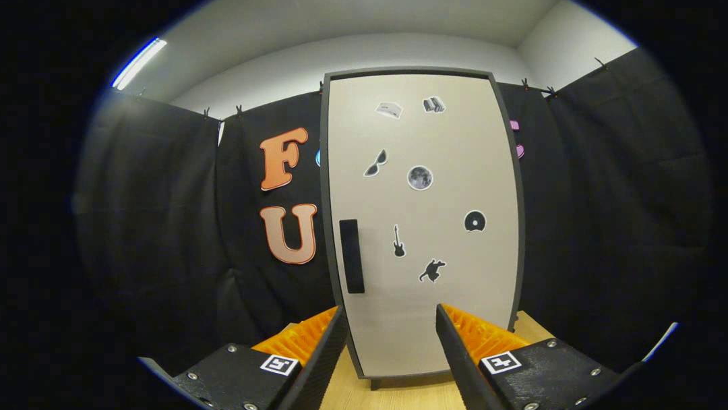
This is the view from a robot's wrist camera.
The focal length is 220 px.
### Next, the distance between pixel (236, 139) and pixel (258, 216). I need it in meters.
0.566 meters

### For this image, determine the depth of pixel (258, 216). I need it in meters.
1.079 meters

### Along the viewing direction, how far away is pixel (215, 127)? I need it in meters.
1.078 meters

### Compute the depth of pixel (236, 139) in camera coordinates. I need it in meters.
1.133 meters

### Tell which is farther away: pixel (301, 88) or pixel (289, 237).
pixel (301, 88)

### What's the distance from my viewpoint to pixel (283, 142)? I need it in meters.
1.088 meters

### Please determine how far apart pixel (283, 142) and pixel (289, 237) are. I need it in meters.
0.563 meters

